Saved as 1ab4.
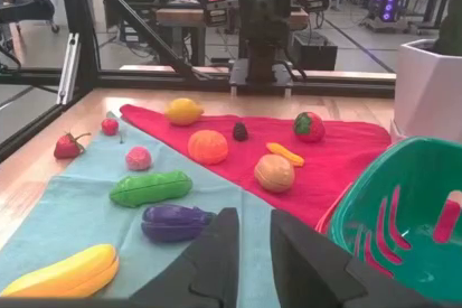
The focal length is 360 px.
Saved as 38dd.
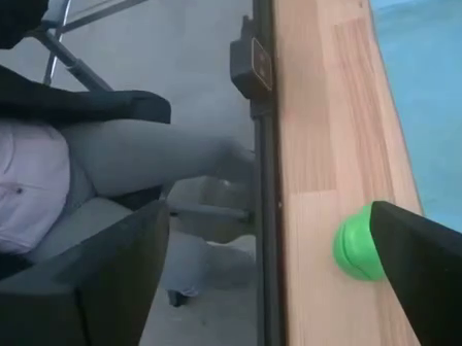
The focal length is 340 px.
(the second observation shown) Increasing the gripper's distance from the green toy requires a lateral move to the left.
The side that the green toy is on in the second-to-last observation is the left.
